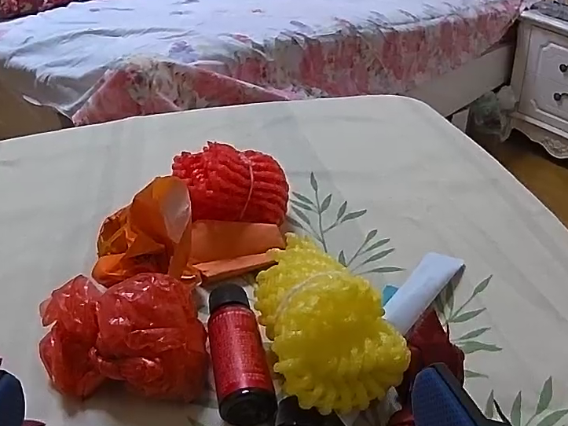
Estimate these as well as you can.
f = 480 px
As far as I can tell, the yellow honeycomb ball is 169 millimeters from the camera.
Edge to edge, the yellow honeycomb ball spans 44 millimeters.
